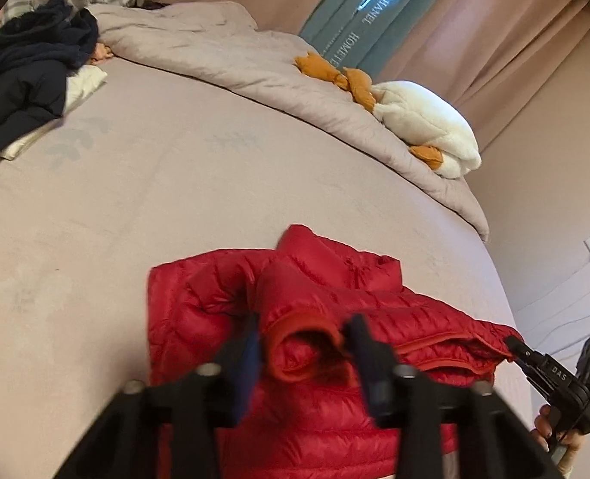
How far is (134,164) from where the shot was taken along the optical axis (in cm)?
31.5

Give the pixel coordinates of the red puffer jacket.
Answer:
(310, 385)

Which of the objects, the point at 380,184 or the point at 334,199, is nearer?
the point at 334,199

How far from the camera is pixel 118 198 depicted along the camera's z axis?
274 millimetres

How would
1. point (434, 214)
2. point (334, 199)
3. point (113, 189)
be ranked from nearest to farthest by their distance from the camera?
1. point (113, 189)
2. point (334, 199)
3. point (434, 214)

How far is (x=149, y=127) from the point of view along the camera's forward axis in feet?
1.223

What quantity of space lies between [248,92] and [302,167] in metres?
0.274

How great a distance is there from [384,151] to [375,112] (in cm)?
17.9

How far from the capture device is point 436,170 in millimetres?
798

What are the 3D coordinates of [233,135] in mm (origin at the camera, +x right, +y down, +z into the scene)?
(-118, -197, 463)

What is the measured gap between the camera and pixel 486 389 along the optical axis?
0.188ft

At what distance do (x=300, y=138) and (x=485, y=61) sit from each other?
4.270ft

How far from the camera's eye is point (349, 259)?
14.56 inches

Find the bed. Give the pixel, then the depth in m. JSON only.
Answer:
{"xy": [137, 196], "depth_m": 0.290}

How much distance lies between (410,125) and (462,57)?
2.679ft

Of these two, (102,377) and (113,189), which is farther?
(113,189)

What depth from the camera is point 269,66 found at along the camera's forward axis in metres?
0.642

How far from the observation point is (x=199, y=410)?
57mm

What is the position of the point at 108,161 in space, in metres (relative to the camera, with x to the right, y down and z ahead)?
(-0.267, -0.114, 0.295)

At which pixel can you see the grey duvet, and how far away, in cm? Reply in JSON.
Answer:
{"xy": [232, 59], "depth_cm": 56.8}
